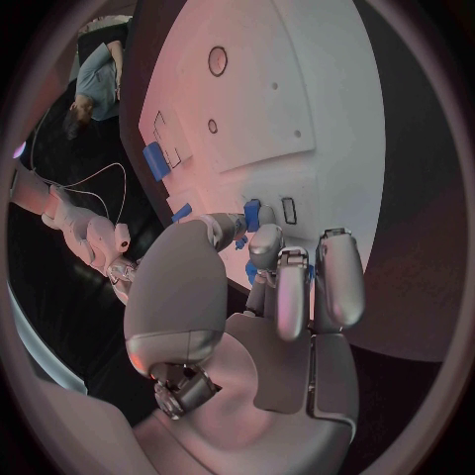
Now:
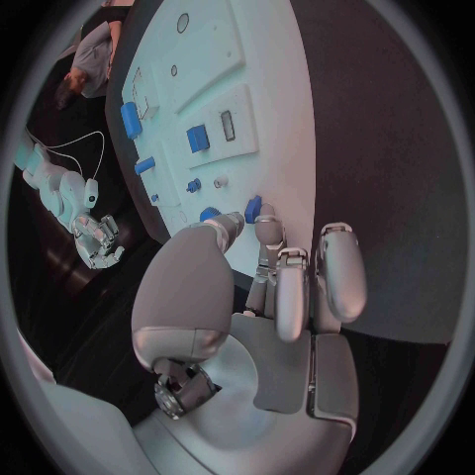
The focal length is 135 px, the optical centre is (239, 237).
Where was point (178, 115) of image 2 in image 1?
[221, 174]
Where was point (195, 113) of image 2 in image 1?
[247, 183]
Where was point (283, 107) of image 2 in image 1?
[350, 208]
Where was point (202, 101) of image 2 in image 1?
[255, 171]
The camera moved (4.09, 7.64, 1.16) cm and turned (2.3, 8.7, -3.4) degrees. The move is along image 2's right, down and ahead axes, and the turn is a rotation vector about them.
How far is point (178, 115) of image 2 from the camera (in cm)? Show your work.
Match in image 1: (221, 174)
Lens distortion: too large to triangulate
Estimated depth ≈ 14.5 cm
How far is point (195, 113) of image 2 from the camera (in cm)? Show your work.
Match in image 1: (247, 183)
Lens distortion: too large to triangulate
Estimated depth ≈ 12.7 cm
